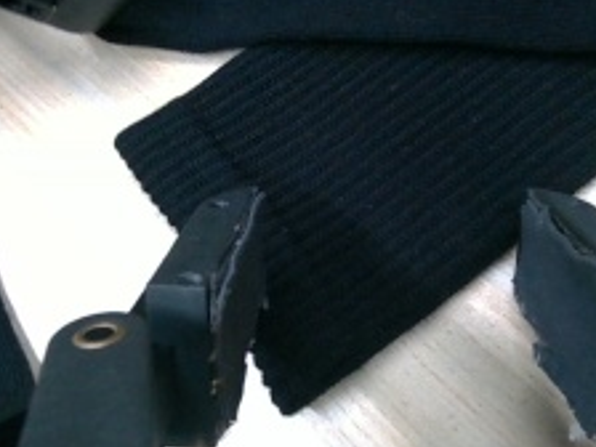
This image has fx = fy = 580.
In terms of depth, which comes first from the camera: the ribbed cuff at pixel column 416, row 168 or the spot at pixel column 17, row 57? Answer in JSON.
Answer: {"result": "ribbed cuff at pixel column 416, row 168"}
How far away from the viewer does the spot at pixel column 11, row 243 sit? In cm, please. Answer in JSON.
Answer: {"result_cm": 14.9}
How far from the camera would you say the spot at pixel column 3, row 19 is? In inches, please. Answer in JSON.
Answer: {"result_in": 6.7}
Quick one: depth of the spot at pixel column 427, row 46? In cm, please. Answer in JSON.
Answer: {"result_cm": 11.2}
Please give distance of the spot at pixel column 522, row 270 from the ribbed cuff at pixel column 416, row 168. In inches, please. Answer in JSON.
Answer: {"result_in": 1.0}
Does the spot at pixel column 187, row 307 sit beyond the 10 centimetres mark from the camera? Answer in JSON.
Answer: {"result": false}
